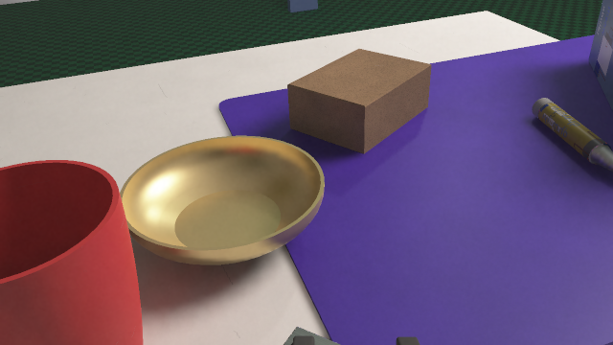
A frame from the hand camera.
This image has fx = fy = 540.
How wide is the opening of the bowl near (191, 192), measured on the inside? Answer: 11.3 cm
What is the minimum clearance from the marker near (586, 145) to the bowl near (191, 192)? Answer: 18.5 cm
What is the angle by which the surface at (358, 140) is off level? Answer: 90 deg
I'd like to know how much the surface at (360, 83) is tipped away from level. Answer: 0 deg
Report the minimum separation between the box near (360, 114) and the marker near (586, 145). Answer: 8.0 cm
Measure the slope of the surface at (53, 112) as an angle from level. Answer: 0 deg
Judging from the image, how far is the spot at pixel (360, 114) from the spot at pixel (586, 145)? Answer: 15.4 cm
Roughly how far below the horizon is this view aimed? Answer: 32 deg
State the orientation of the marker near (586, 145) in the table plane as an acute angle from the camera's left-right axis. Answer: 81 deg
